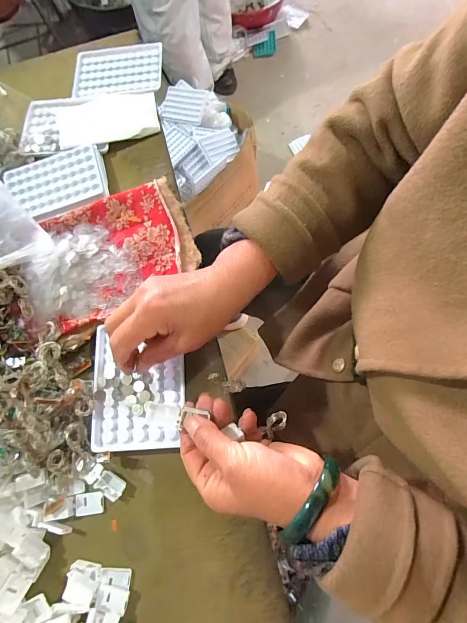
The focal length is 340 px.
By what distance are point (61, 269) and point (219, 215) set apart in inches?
30.59

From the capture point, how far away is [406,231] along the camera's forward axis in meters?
0.243

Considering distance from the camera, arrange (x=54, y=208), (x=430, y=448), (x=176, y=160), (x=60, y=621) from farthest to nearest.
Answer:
(x=176, y=160)
(x=54, y=208)
(x=60, y=621)
(x=430, y=448)

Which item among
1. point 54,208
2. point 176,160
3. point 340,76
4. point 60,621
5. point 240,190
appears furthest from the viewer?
point 340,76

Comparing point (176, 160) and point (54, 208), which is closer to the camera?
point (54, 208)

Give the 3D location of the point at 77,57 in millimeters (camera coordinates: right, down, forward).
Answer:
(-234, -380, 518)

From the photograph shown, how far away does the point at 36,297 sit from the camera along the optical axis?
371 mm

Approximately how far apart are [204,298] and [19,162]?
36.5 centimetres

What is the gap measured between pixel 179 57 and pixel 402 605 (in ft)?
4.360

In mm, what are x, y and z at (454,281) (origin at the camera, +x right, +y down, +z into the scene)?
(133, -18, 213)

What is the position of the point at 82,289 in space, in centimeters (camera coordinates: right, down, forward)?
(-16.8, -2.4, 38.0)

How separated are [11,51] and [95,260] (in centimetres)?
157.5

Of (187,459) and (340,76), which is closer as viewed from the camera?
(187,459)

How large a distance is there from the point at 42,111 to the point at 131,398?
1.400ft

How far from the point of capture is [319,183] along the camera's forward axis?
30.4cm

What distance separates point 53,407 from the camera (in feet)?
1.073

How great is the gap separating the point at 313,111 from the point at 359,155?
133.0 cm

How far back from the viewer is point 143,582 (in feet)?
0.999

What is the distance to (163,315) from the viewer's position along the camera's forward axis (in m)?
0.283

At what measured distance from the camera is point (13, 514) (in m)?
0.307

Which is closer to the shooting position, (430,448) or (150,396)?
(430,448)

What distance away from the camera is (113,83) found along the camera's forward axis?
497mm

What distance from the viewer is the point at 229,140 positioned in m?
0.979
